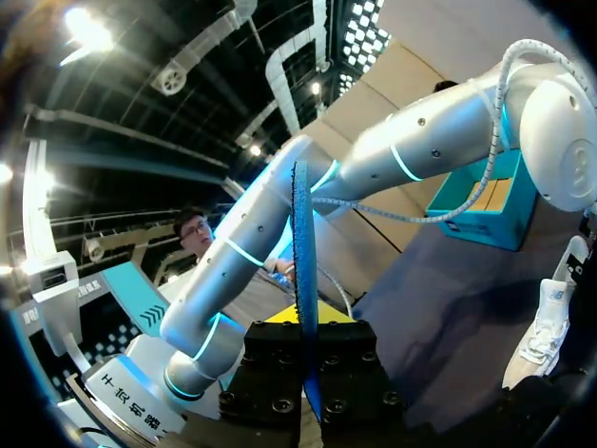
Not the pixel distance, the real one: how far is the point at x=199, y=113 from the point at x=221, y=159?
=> 202 cm
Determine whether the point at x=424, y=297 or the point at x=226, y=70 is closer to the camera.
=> the point at x=424, y=297
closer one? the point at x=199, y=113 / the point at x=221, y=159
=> the point at x=199, y=113
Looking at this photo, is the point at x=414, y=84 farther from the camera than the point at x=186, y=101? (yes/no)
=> no
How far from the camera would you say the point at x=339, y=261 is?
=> 208 cm
